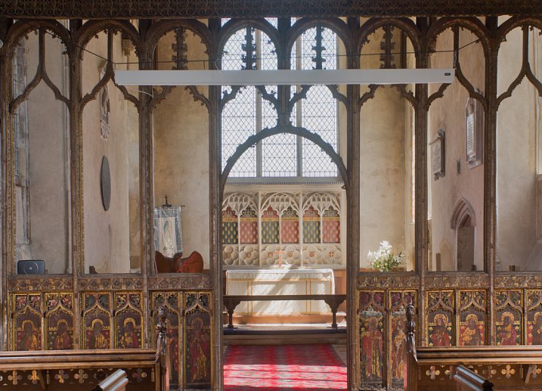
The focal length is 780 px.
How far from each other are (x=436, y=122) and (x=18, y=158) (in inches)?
260

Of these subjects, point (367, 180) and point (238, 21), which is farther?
point (367, 180)

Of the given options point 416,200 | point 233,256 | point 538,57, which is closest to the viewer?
point 416,200

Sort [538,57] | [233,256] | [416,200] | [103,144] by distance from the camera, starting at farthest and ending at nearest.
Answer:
1. [233,256]
2. [103,144]
3. [538,57]
4. [416,200]

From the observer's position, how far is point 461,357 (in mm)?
4748

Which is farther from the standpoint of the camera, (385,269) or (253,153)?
(253,153)

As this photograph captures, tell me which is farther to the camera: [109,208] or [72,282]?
[109,208]

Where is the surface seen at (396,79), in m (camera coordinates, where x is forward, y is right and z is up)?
(6.60, 1.07, 0.98)

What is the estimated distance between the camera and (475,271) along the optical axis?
7.25m

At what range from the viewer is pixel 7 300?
23.0 feet

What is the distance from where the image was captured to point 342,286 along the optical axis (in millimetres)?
14825

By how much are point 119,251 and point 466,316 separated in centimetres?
645

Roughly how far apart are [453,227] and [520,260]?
1985 millimetres

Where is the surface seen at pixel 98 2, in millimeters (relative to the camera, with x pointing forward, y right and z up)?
(7016, -1550, 1735)

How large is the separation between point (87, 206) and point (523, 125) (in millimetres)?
5408

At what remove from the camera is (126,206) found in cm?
1279

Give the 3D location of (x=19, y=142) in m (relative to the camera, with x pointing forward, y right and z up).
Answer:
(8.90, -2.86, 0.60)

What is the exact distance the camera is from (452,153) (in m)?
11.2

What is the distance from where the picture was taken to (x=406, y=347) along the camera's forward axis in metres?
5.00

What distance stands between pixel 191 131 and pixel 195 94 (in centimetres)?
878

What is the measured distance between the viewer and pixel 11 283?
7023mm

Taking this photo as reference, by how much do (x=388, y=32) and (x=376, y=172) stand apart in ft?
28.0

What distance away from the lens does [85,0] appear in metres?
7.00
